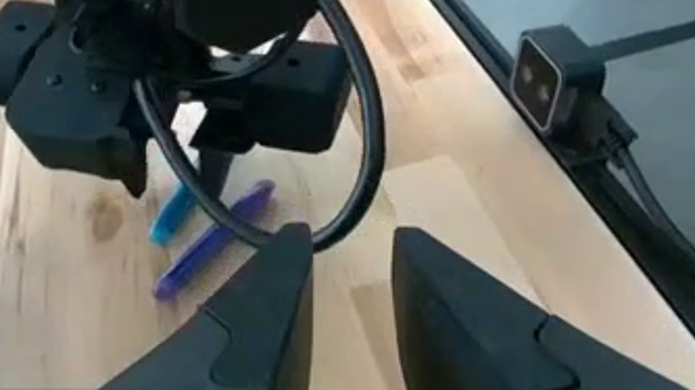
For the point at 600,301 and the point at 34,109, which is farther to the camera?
the point at 600,301

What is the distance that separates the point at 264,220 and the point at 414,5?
0.228 meters

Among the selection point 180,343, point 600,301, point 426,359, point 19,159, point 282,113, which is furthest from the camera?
point 19,159

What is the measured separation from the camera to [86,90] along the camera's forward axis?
26.5 centimetres

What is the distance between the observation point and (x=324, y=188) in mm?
387

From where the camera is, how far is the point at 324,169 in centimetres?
39.7

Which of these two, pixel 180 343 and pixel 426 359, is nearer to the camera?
pixel 180 343

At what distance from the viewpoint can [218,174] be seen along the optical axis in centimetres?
34.3

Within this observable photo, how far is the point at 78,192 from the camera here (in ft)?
1.310

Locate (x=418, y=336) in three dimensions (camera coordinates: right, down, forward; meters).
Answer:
(0.009, 0.019, 0.092)

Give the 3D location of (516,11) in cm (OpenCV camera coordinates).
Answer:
(51.9, -57.0, 209.3)

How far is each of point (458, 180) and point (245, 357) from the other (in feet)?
1.073

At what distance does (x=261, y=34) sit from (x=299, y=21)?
0.61 inches

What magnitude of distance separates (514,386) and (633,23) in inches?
85.14

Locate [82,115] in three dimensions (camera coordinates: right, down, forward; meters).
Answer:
(-0.105, -0.031, 0.259)

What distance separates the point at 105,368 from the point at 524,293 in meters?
0.202

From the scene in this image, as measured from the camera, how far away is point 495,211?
0.365 metres

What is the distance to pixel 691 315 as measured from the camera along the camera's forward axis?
31.5 cm

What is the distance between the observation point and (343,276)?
0.345m

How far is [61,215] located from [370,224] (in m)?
0.181

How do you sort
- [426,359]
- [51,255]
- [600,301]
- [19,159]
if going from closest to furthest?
[426,359], [600,301], [51,255], [19,159]

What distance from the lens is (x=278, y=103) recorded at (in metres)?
0.293
